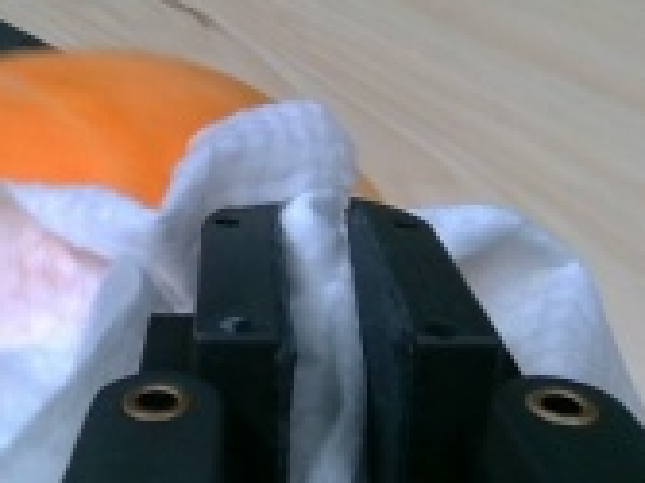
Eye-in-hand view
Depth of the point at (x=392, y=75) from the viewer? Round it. 12 inches
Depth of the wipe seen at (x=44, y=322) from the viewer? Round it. 4 inches
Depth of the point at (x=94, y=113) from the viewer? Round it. 5 inches
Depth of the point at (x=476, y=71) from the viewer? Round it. 11 inches
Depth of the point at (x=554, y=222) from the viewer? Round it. 9 inches
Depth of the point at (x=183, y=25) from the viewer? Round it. 13 inches
